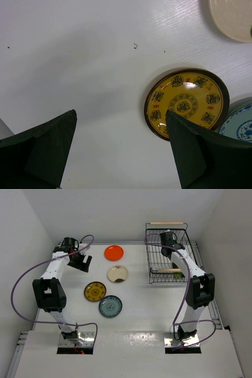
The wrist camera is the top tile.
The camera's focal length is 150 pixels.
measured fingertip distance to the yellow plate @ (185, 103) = 17.9 centimetres.
